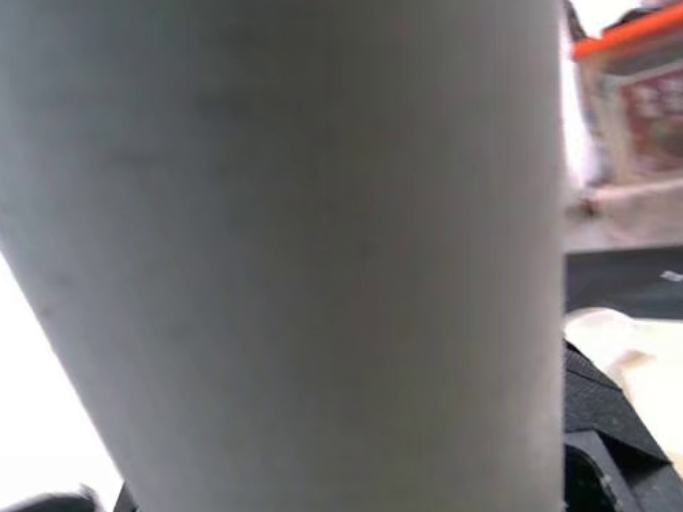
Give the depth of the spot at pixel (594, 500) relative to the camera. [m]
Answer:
About 0.07 m.
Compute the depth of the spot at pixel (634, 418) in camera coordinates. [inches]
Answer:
About 3 in.
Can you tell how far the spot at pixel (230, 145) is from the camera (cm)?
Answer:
About 4 cm.
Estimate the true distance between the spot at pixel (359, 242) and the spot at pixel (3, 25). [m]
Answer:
About 0.03 m.
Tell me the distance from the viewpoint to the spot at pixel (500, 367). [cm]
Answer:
About 6 cm.
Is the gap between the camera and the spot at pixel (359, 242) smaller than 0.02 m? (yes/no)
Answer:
No.
